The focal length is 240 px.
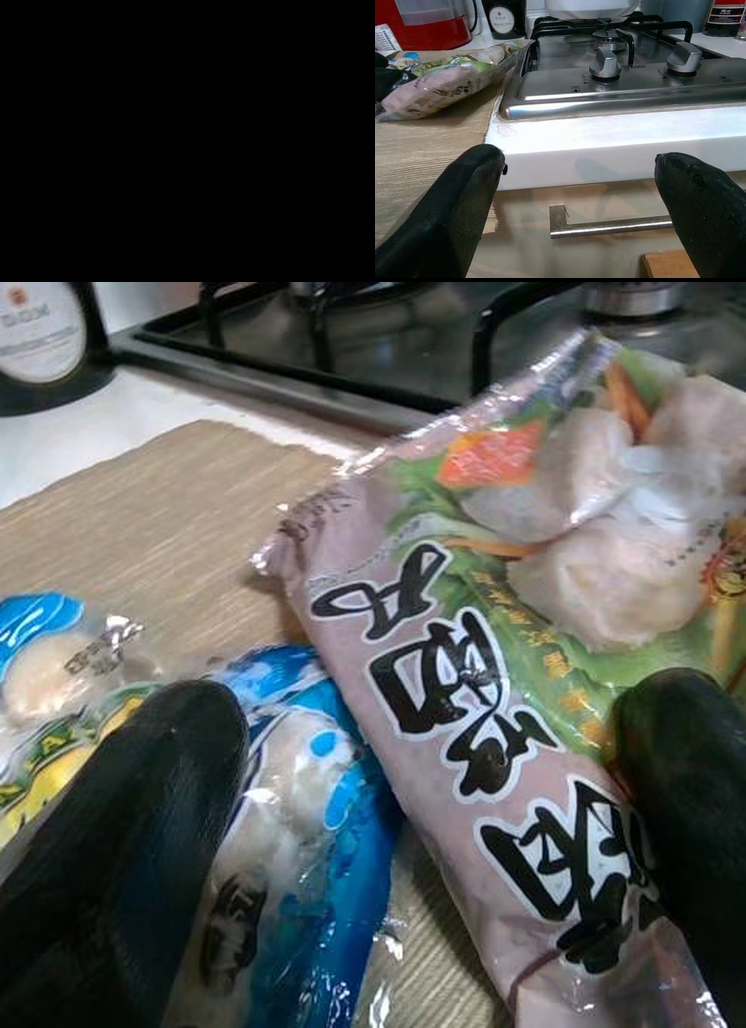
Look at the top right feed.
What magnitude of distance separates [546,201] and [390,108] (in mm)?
155

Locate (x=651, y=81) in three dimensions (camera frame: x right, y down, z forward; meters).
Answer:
(0.087, -0.053, 0.222)

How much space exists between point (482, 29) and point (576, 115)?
1.764ft

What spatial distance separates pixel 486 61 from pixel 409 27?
318mm

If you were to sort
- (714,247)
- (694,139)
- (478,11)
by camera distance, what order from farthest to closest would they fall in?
(478,11)
(694,139)
(714,247)

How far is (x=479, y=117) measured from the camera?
0.200 m

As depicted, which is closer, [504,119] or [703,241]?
[703,241]

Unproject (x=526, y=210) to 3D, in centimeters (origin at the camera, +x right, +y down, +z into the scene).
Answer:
(-3.1, 6.9, 22.0)

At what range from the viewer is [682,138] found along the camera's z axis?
0.545 ft

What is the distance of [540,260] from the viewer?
27.4cm

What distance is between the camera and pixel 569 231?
0.679ft

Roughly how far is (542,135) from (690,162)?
115mm

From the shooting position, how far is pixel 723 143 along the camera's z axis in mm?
168

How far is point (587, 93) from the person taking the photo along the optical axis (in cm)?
21.2

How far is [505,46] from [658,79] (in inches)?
6.61

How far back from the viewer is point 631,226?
20.8 cm

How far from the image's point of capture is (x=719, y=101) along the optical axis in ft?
0.670

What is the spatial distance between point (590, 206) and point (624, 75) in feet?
0.432

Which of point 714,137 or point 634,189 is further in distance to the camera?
point 634,189

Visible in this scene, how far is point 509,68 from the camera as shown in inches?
10.43

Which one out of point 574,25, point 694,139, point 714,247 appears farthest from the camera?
point 574,25

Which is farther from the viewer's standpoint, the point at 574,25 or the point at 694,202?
the point at 574,25

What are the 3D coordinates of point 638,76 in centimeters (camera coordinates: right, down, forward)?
(7.9, -6.0, 23.1)
